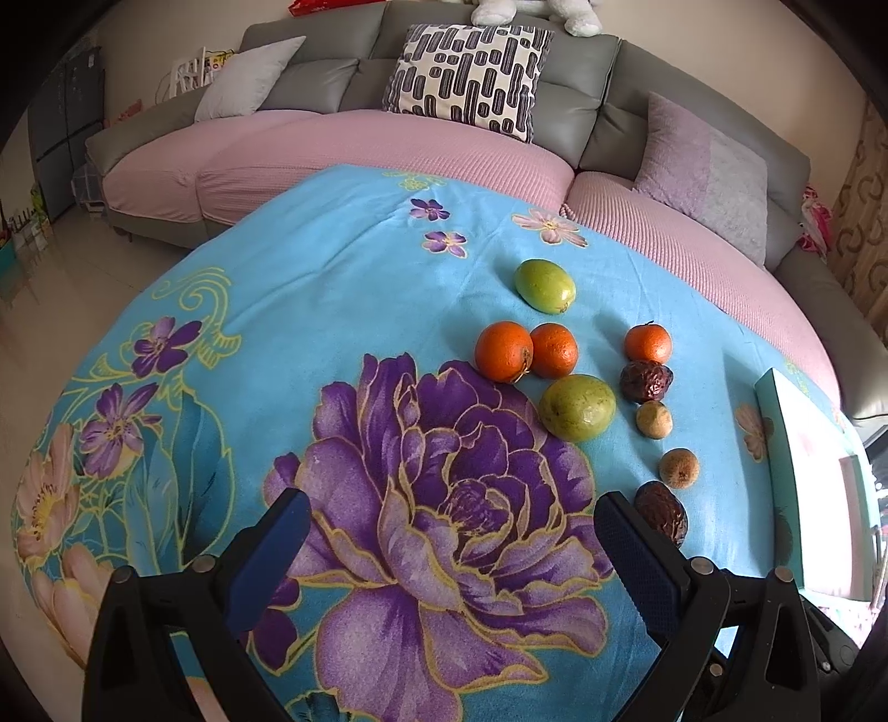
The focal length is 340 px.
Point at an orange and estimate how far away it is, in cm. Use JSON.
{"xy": [504, 349], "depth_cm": 18.2}
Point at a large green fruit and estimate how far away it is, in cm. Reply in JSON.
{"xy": [544, 284], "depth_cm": 23.3}
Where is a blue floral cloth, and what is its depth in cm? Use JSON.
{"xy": [451, 585], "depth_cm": 12.9}
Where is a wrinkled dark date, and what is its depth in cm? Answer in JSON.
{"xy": [658, 505], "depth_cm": 14.2}
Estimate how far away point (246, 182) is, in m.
0.475
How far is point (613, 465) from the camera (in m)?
0.178
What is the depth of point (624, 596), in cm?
13.3
